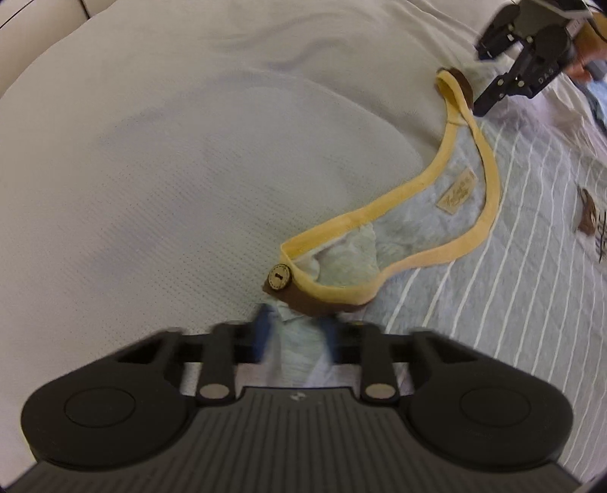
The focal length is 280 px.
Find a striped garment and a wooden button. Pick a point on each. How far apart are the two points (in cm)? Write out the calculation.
Striped garment: pixel (493, 265), depth: about 16.4 cm
Wooden button: pixel (279, 276), depth: about 15.3 cm
Offset across the image: about 14.6 cm
Depth offset = 16.4 - 15.3 = 1.1 cm
Straight-line distance = sqrt(offset across the image^2 + depth offset^2) = sqrt(14.6^2 + 1.1^2) = 14.6 cm
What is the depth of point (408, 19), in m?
0.29
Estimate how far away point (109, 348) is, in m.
0.15
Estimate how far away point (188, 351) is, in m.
0.09
